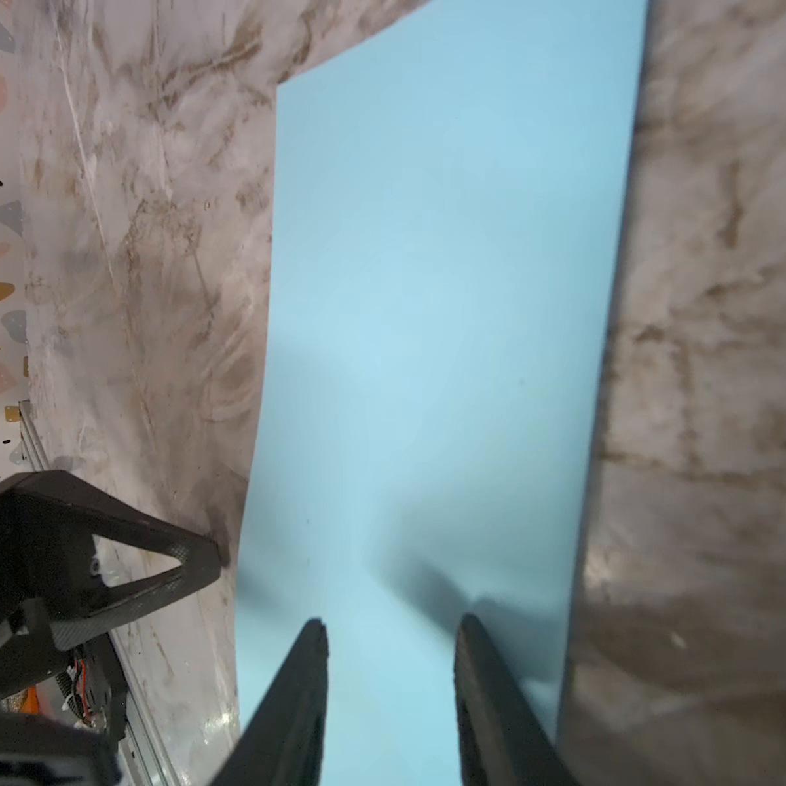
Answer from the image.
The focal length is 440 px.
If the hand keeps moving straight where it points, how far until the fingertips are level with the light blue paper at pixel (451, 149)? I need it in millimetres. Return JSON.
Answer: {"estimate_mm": 38}
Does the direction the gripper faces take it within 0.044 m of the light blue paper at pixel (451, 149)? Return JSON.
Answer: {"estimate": false}
